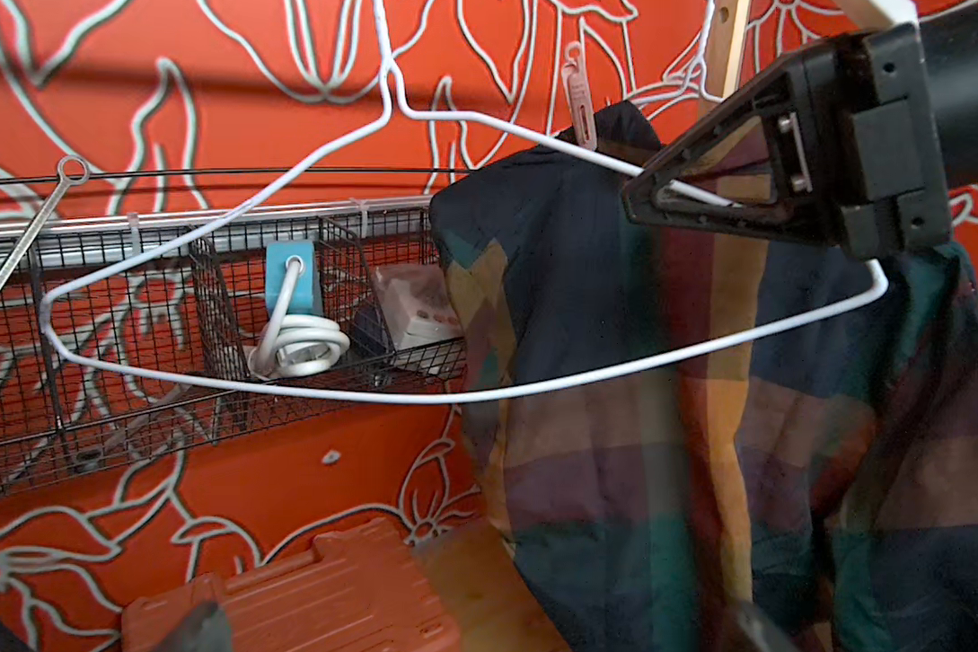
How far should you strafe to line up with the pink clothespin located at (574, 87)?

Right by 0.063 m.

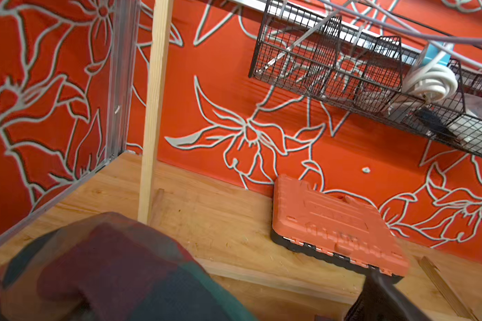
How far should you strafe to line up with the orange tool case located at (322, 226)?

Right by 0.147 m.

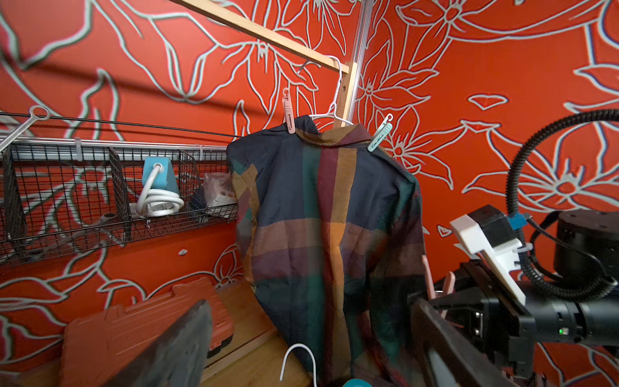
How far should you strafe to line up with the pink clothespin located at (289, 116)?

Left by 0.042 m.

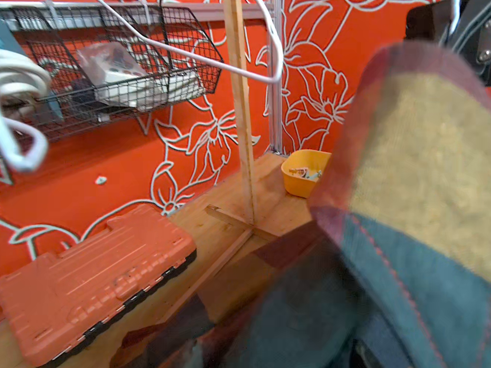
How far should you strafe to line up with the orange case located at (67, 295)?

Left by 0.326 m.

